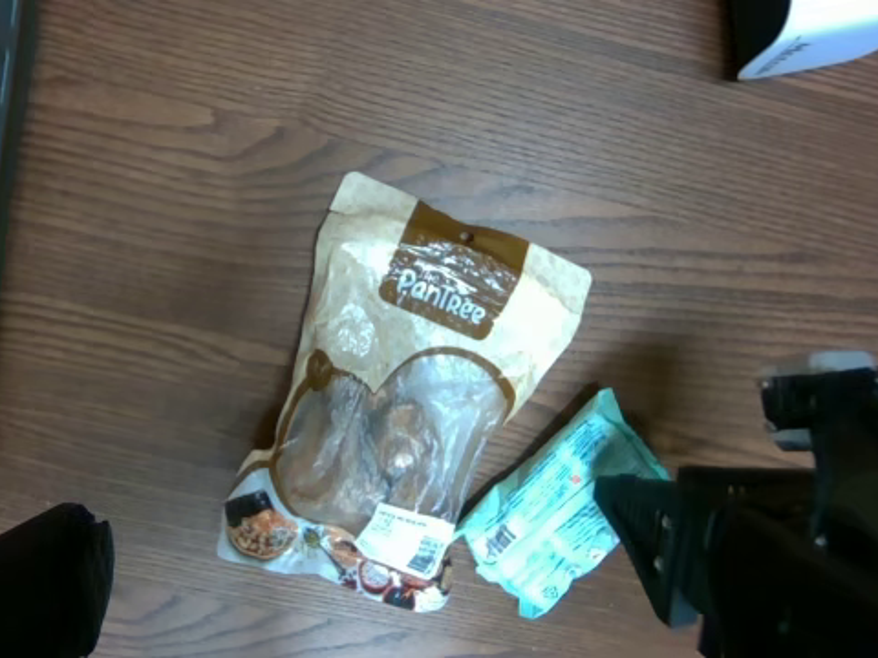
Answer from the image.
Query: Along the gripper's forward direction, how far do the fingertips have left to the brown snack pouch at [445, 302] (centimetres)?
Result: 23.5 cm
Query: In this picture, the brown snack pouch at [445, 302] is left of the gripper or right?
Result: right
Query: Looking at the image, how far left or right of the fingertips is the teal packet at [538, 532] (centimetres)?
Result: right: 8.8 cm
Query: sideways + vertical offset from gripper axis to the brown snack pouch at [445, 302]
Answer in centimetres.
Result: right: 3.2 cm, down: 6.0 cm
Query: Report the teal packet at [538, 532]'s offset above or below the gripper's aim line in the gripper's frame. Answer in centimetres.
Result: down: 18.5 cm
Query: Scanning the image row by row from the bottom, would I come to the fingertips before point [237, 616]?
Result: no
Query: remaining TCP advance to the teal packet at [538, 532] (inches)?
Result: 7.3 in
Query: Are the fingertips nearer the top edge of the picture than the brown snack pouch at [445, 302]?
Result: no
